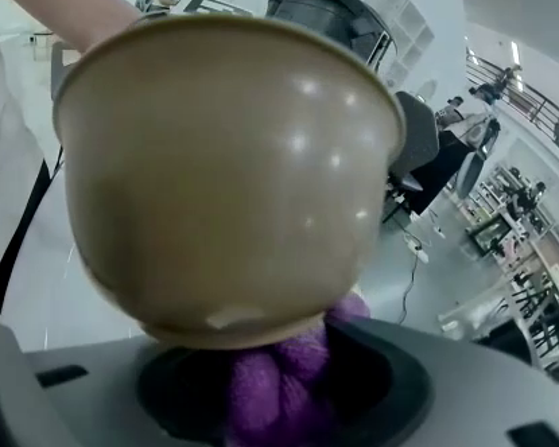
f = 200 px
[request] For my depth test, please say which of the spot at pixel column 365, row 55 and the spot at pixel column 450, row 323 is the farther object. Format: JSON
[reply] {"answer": "spot at pixel column 450, row 323"}
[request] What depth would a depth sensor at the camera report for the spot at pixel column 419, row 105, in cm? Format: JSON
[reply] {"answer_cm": 75.6}
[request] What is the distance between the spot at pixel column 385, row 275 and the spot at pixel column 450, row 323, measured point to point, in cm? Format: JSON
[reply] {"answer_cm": 63.8}
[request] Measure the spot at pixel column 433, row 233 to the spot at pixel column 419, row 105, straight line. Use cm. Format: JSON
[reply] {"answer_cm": 153.1}
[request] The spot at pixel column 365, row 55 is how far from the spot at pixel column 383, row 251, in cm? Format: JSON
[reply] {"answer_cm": 110.7}
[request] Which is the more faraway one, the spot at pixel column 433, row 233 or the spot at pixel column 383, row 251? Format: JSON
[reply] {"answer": "spot at pixel column 433, row 233"}
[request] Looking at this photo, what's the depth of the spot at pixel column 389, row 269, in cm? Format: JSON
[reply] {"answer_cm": 109.8}
